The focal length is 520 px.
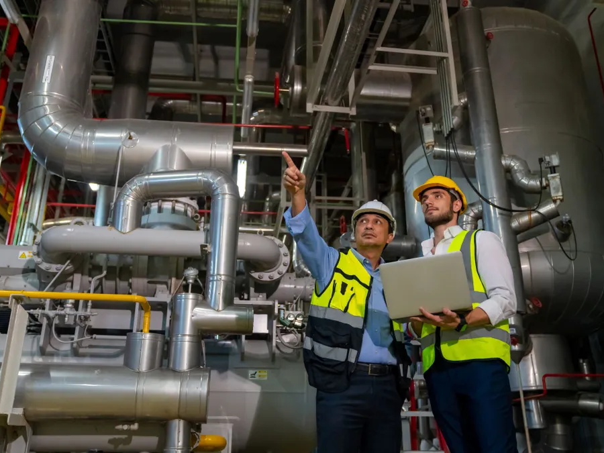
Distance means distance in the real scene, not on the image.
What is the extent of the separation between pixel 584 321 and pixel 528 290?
2.31 ft

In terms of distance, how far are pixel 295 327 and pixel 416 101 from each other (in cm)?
292

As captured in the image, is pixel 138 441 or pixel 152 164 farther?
pixel 152 164

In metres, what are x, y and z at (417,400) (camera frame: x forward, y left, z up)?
(4.28, -0.95, -1.43)

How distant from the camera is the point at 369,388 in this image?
2122 millimetres

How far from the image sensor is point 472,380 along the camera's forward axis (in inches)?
76.8

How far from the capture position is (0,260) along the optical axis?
12.0ft

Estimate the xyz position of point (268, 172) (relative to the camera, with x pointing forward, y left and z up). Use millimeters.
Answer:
(8912, 583, 923)

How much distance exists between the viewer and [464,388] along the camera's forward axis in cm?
197

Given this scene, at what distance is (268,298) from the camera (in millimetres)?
3847

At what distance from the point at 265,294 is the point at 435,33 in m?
2.70

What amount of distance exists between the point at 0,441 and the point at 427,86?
14.8 feet

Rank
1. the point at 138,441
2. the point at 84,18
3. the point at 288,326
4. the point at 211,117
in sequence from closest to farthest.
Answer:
1. the point at 138,441
2. the point at 288,326
3. the point at 84,18
4. the point at 211,117

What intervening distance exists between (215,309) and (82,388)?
2.61 feet

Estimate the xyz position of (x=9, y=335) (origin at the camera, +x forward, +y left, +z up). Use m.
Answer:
(2.50, 1.41, -0.52)

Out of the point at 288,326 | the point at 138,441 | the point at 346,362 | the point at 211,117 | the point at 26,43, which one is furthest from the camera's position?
the point at 211,117

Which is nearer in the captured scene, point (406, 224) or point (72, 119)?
point (72, 119)

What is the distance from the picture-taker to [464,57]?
4.58m

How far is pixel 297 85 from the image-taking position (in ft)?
17.1

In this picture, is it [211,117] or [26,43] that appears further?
[211,117]

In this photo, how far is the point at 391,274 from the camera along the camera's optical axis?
195cm

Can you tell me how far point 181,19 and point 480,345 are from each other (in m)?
5.66

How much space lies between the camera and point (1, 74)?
592 centimetres
